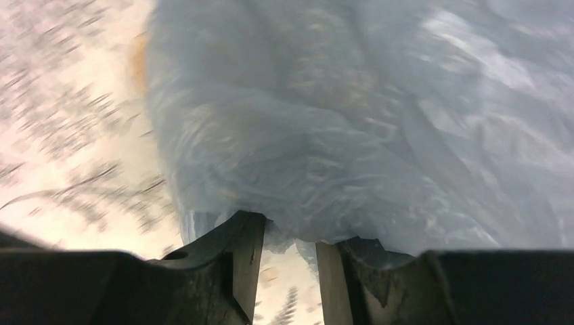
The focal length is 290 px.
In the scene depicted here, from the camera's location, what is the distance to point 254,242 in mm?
112

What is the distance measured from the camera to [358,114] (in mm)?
144

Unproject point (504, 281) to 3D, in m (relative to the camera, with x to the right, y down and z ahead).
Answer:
(0.023, 0.012, 0.031)

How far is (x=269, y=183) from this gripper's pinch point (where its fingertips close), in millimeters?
13

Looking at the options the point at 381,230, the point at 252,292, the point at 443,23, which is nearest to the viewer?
the point at 252,292

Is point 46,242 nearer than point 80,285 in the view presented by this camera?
No

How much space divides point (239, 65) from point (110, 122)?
0.068 metres

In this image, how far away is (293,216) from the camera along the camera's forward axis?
0.498 feet

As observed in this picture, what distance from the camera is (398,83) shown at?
141 mm

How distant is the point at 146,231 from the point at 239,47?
10.5cm

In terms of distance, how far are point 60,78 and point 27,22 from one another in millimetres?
26

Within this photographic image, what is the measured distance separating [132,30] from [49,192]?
91mm

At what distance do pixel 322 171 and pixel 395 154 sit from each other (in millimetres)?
38

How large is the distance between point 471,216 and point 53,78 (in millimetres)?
219

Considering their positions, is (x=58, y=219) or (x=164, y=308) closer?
(x=164, y=308)

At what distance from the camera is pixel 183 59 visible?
0.450ft

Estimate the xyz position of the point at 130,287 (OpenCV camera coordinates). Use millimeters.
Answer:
(-19, 14, 34)

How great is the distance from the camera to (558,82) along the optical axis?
0.142 metres

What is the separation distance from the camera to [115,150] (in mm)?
142

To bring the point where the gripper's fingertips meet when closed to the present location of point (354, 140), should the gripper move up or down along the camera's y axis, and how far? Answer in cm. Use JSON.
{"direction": "up", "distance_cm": 3.1}

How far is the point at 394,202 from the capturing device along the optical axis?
15.3 centimetres

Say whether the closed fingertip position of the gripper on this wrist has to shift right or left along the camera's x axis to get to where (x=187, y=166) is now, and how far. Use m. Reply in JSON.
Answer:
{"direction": "left", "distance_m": 0.050}

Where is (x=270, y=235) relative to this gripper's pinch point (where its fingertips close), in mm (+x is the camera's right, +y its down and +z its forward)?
(-10, 19, 7)

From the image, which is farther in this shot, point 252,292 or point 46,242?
point 46,242

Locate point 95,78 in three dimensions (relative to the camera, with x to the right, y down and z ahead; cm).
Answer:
(-9.0, -4.1, 13.4)

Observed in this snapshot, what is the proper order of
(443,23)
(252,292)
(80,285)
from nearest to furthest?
1. (80,285)
2. (252,292)
3. (443,23)

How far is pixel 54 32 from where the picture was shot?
0.129 m
